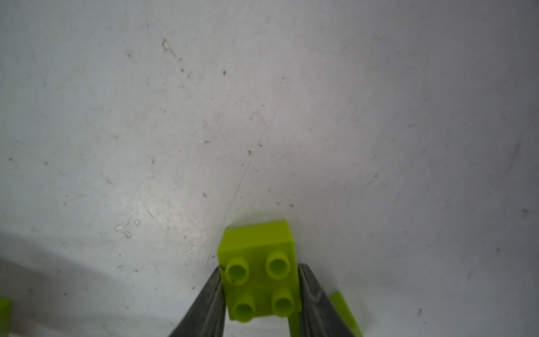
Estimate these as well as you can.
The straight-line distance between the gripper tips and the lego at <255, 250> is 1.0 in.
